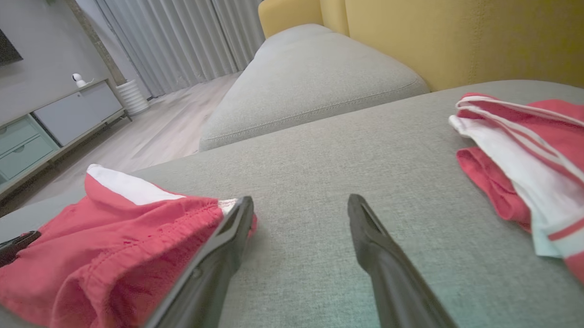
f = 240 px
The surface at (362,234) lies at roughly 8 cm from the camera.
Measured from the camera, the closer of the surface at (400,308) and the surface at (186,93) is the surface at (400,308).
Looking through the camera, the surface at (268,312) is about 13 cm away.
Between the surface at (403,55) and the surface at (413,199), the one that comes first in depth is the surface at (413,199).
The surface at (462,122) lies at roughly 19 cm from the camera.
